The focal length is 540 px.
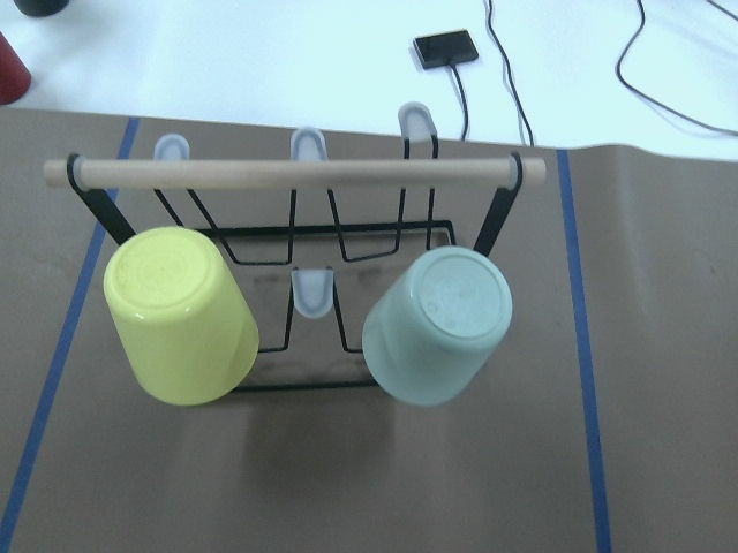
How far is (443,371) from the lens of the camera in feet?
0.934

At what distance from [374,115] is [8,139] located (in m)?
0.376

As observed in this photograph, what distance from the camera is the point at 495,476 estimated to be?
381 millimetres

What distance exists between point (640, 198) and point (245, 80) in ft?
1.528

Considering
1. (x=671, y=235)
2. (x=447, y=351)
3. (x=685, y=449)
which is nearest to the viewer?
(x=447, y=351)

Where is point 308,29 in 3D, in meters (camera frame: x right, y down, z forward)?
(-0.079, -0.325, 0.697)

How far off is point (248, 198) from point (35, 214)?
180 millimetres

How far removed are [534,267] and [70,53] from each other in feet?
2.027

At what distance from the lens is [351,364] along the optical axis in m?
0.408

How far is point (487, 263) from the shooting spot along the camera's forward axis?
10.99 inches

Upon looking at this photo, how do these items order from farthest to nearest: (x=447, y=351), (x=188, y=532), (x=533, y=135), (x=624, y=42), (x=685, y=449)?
(x=624, y=42)
(x=533, y=135)
(x=685, y=449)
(x=188, y=532)
(x=447, y=351)

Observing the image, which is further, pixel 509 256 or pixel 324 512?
pixel 509 256

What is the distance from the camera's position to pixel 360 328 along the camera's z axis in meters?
0.419

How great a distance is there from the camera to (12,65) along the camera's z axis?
0.607 metres

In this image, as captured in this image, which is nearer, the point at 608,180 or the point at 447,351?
the point at 447,351

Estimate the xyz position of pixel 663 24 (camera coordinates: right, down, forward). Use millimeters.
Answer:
(403, -348, 728)

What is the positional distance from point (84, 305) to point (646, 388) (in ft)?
1.450

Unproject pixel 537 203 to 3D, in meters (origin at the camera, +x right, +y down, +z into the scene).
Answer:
(0.150, -0.067, 0.475)

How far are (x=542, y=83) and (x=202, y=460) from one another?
587 millimetres

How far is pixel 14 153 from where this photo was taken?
480mm

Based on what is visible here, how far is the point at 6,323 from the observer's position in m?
0.416

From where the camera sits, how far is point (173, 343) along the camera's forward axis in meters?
0.264
